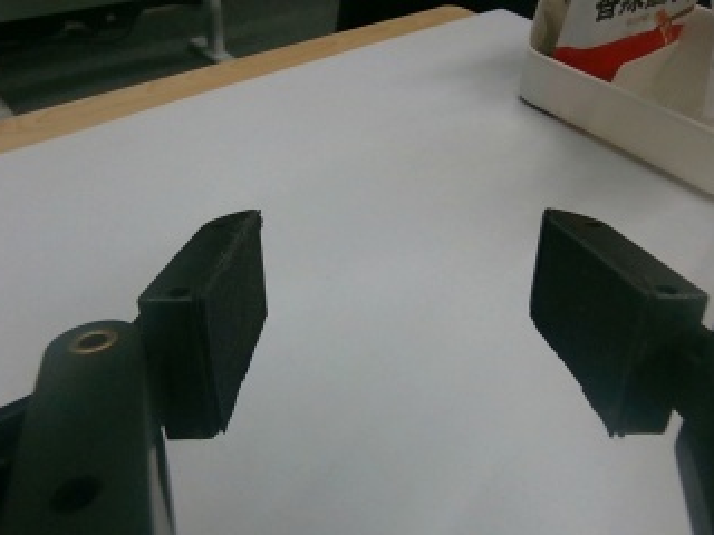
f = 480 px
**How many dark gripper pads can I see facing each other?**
Two pads

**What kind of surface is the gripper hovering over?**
A white tabletop with a wood-coloured edge

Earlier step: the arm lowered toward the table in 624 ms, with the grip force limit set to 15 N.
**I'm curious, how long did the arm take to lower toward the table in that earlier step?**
The arm took 624 ms to lower toward the table.

**Depth estimate for the white tub at 657,123, please.**
37.6 cm

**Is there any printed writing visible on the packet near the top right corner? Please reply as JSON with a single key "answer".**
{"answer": "yes"}

**Quick one: depth of the point at 333,362?**
23.8 cm

